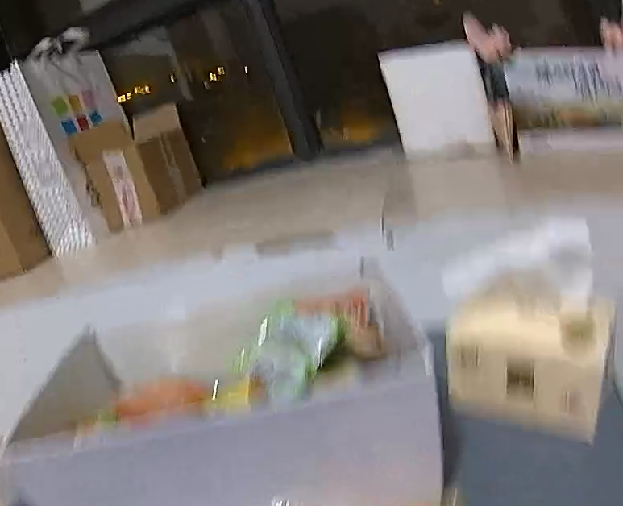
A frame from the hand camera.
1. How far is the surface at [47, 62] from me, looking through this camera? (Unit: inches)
33.6 in
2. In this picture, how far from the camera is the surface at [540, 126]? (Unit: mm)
702 mm
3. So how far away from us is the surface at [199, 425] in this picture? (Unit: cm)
25.6 cm
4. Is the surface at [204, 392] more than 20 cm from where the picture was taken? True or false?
true
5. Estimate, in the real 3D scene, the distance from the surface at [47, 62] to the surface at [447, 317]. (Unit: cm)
86.6 cm
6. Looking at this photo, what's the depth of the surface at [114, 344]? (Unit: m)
0.455 m
